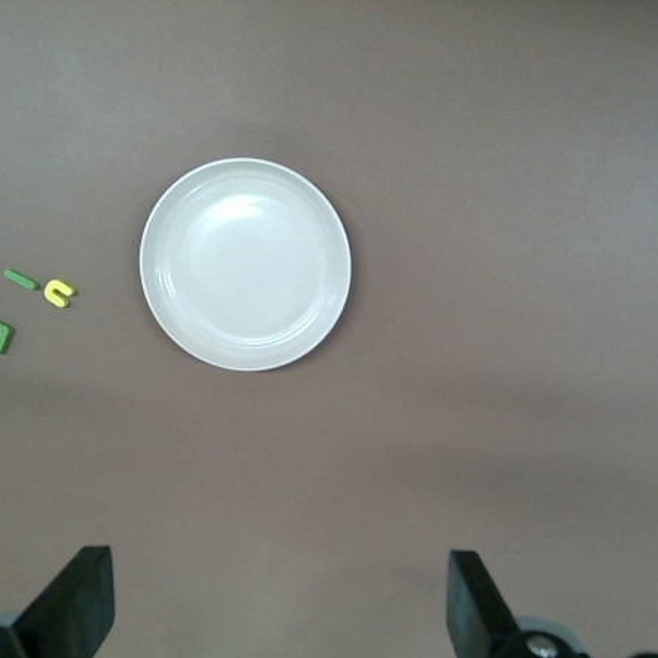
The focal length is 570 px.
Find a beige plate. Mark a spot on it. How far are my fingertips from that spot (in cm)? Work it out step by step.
Where the fingertips would meet: pixel (285, 563), depth ≈ 16.4 cm
Beige plate: pixel (243, 264), depth ≈ 55.4 cm
Forward = object depth − fingertip depth = 55.4 − 16.4 = 39.0 cm
Right of the fingertips ≈ -6.6 cm
Down from the fingertips ≈ -14.9 cm
Distance = √(forward² + right² + down²) = √(39.0² + (-6.6)² + (-14.9)²) = 42.3 cm
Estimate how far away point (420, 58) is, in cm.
51.4
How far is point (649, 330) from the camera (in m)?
0.568
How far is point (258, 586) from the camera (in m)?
0.640
